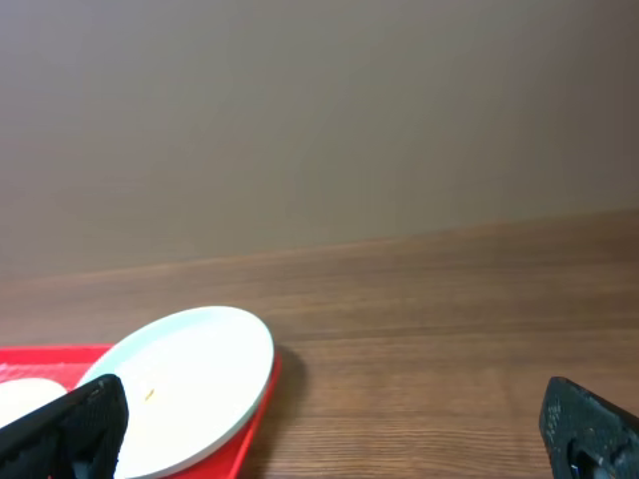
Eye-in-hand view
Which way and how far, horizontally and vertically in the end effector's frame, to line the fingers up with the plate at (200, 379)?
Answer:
12.3 cm left, 20.9 cm down
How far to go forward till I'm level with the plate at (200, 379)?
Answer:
23.0 cm
